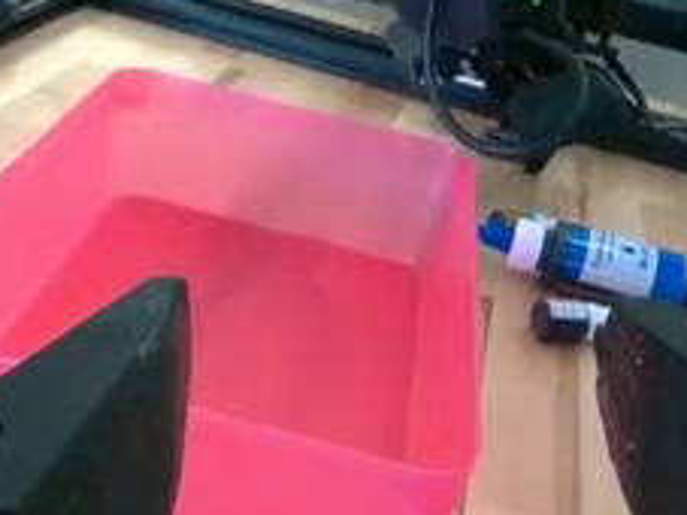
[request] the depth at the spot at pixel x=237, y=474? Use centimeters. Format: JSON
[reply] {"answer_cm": 27.1}
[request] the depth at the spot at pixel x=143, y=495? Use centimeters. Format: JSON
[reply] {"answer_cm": 8.6}
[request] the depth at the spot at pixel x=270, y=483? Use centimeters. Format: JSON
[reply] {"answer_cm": 27.2}
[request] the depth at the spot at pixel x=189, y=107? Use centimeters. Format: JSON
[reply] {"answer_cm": 45.9}
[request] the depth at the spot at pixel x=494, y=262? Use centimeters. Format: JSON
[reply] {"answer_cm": 50.2}
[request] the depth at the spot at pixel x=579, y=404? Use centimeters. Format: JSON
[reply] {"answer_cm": 41.9}
